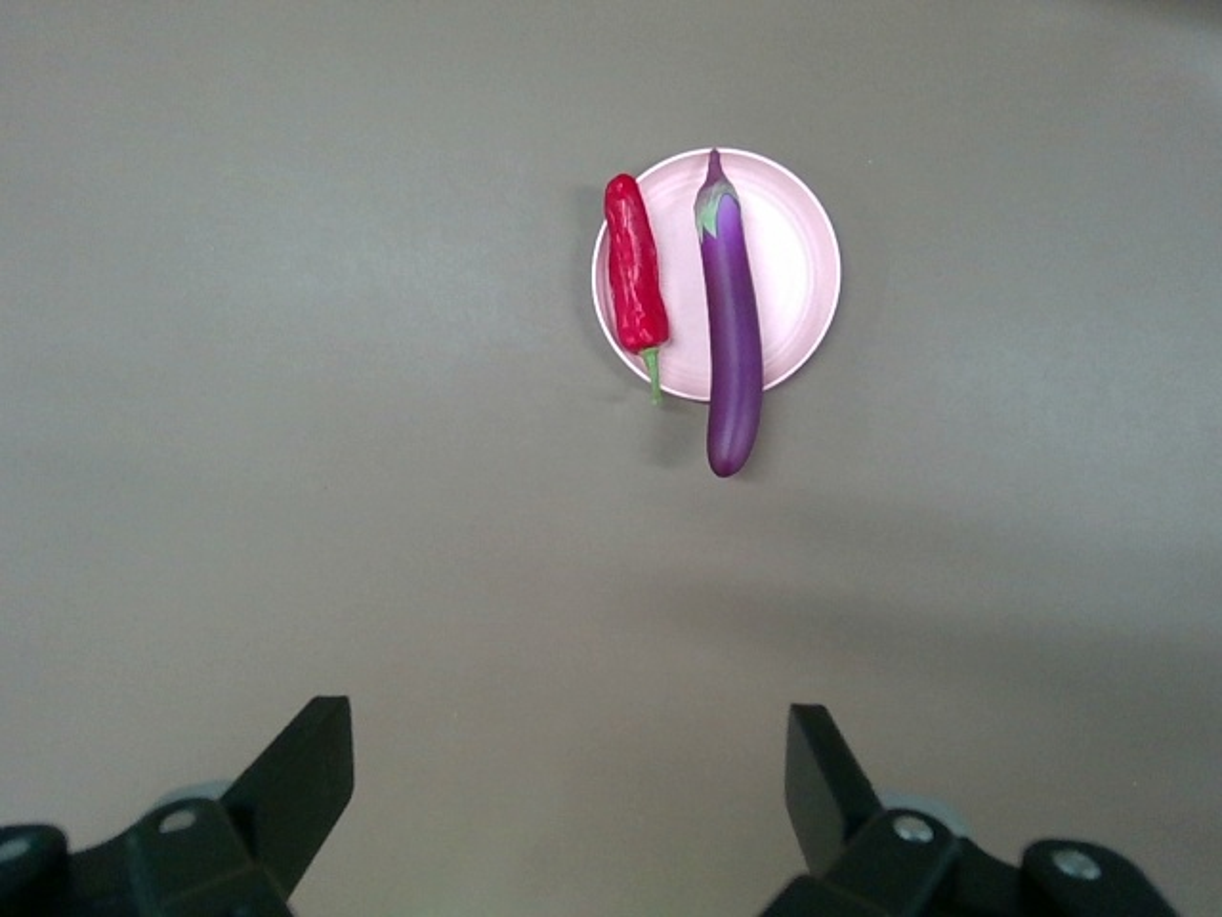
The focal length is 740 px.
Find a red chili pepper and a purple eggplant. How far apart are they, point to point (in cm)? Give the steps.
Red chili pepper: at (642, 329), depth ≈ 57.8 cm
Purple eggplant: at (736, 400), depth ≈ 56.2 cm
Gap across the image ≈ 9.0 cm
Depth gap = 57.8 − 56.2 = 1.6 cm
Total distance = √(gap across the image² + depth gap²) = √(9.0² + 1.6²) = 9.1 cm
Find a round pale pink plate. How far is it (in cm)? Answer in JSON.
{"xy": [791, 237], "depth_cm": 60.1}
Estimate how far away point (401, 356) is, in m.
0.635
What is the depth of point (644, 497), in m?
0.640
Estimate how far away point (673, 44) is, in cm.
59.9
